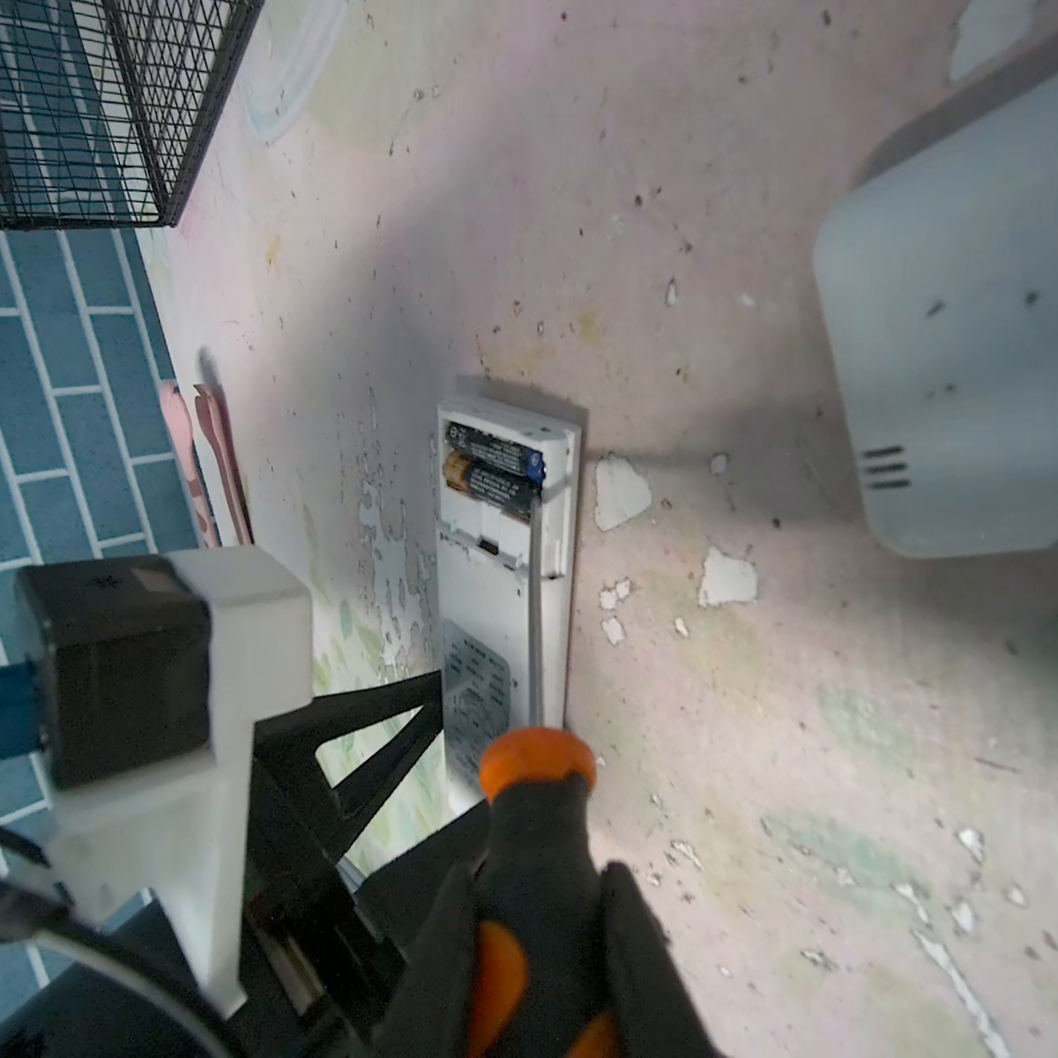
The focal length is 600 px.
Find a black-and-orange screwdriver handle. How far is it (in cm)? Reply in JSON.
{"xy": [538, 997], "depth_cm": 6.5}
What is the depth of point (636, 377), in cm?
14.2
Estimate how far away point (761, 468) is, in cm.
12.4
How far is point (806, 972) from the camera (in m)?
0.148
